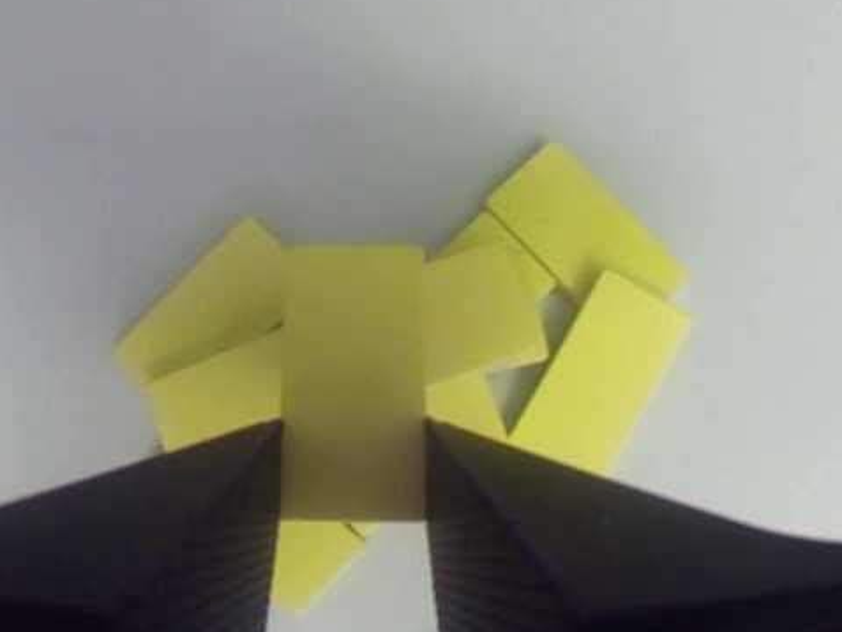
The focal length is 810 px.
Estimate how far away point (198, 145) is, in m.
0.181
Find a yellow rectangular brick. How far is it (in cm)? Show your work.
Pixel: (218, 311)
Edge pixels: (144, 386), (281, 249)
Span in pixels = sqrt((281 - 144)**2 + (386 - 249)**2) = 194 px
True span ~ 4.1 cm
Depth = focal length * true span / span in pixels = 810 * 4.1 / 194 = 17.1 cm
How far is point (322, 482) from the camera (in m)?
0.126
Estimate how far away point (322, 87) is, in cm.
18.2
